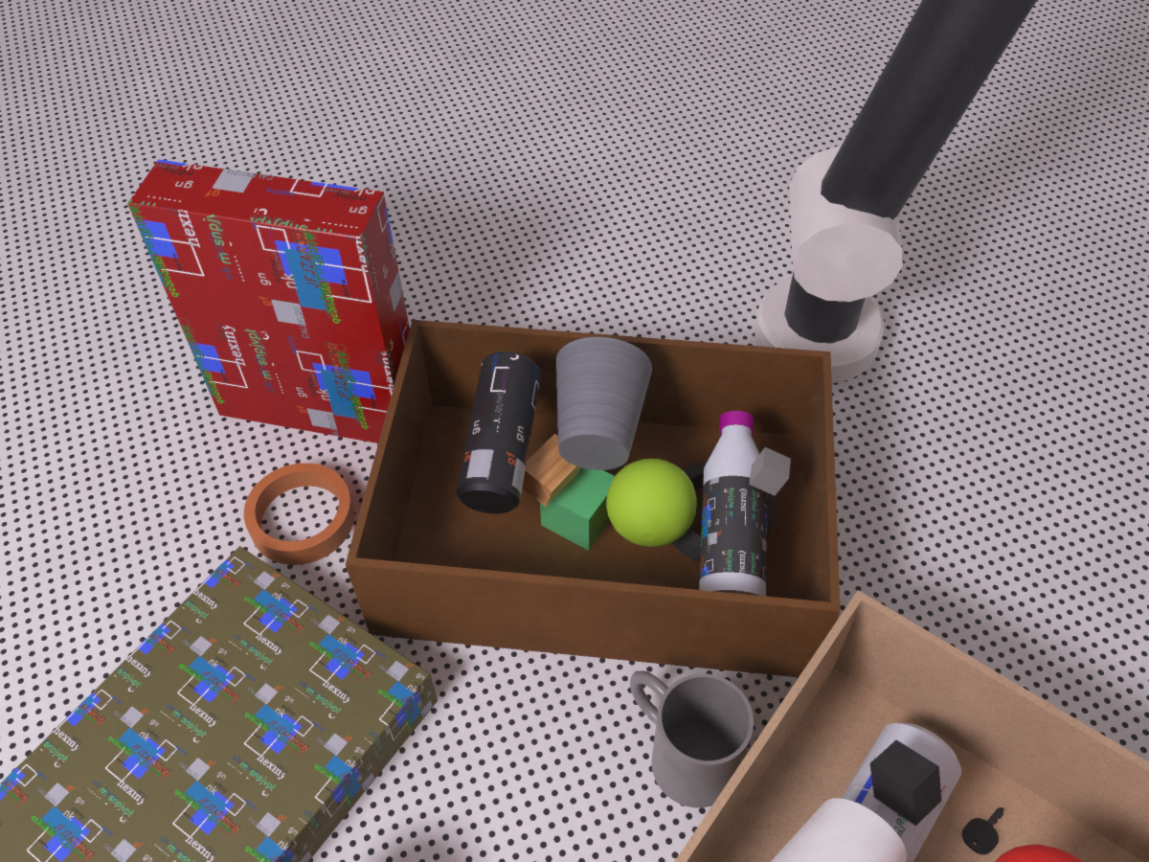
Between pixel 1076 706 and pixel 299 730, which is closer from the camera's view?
pixel 299 730

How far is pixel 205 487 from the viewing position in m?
1.04

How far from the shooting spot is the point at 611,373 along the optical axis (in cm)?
92.5

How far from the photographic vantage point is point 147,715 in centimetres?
84.8

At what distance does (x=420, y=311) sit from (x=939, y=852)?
0.72 m

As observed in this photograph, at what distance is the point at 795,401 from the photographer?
1029 millimetres

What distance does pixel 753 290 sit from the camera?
1.19 metres

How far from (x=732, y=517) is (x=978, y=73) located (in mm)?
398

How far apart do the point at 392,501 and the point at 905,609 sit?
458mm

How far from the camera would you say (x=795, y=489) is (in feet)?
3.38

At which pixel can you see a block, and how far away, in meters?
[906, 782], 0.752 meters

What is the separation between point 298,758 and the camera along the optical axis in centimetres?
82.6

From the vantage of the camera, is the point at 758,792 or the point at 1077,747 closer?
the point at 1077,747

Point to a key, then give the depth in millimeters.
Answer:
(982, 833), 834 millimeters

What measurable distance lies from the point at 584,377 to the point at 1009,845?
49.1 cm

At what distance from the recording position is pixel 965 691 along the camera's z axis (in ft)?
2.70

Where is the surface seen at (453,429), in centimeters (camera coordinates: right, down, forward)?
(-11.9, -0.1, 107.7)

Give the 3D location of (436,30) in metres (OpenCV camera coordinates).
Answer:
(-0.189, -0.546, 1.496)

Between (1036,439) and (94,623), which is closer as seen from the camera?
(94,623)
